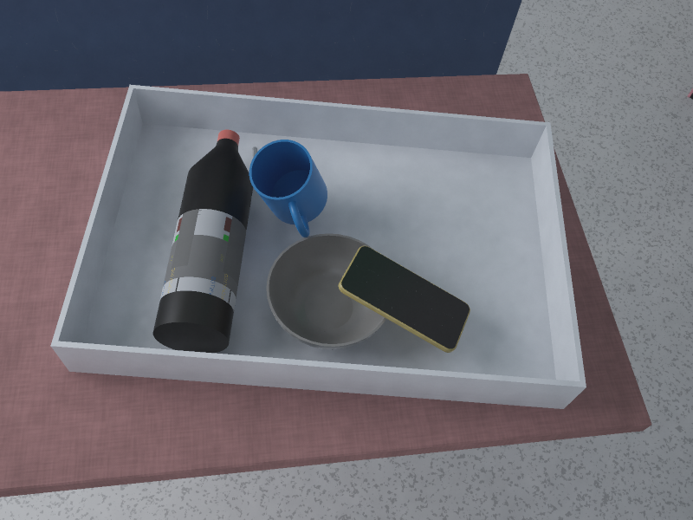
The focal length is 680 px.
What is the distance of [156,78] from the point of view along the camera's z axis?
1220 mm

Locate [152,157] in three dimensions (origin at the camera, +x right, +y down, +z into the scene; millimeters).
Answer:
(-280, -148, 987)

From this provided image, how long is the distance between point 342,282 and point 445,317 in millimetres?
134

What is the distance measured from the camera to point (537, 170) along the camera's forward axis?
100.0 centimetres

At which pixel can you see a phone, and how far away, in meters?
[405,298], 0.825 meters

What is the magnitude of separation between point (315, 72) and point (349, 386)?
2.190ft

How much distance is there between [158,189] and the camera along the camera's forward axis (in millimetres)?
959

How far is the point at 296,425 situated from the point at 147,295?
10.04 inches

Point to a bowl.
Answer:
(318, 295)

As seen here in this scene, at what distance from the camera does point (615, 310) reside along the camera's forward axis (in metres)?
1.918

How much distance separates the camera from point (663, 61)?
2471mm

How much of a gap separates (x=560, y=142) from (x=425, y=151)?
4.432 feet

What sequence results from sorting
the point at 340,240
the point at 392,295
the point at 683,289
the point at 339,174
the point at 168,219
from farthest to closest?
the point at 683,289 > the point at 339,174 > the point at 168,219 > the point at 340,240 > the point at 392,295

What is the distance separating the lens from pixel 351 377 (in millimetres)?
784

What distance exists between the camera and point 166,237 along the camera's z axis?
91.9 centimetres

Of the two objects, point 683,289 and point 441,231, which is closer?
point 441,231

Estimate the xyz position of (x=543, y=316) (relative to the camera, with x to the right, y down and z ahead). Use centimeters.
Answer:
(25.9, 7.5, 89.7)

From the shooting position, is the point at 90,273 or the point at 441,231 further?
the point at 441,231

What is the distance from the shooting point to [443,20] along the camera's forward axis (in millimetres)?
1185

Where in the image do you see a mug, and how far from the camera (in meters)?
(284, 178), 0.926 meters

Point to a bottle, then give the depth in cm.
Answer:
(206, 252), 81.0 cm
